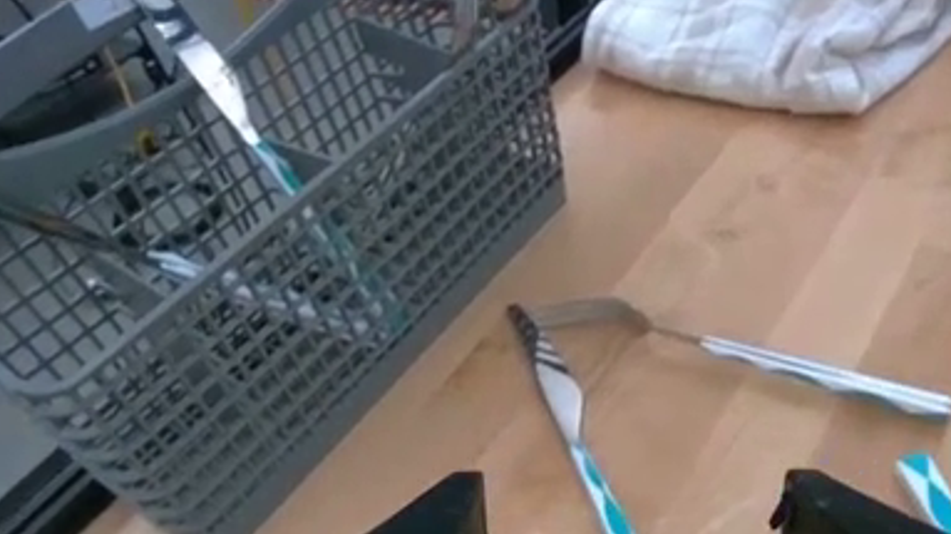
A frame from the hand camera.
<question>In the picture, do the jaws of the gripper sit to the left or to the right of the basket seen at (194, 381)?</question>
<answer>right</answer>
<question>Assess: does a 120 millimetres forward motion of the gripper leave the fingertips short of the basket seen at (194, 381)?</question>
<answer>yes</answer>
